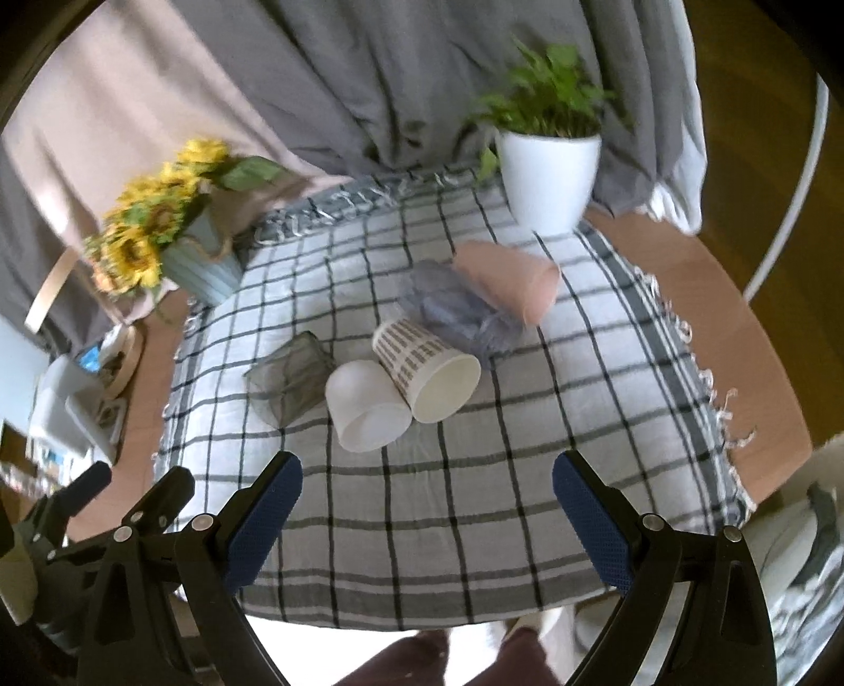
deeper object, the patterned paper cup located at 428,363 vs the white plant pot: The white plant pot
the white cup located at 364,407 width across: 0.062 metres
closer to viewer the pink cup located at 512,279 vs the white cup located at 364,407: The white cup
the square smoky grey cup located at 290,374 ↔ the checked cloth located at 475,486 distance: 0.239 metres
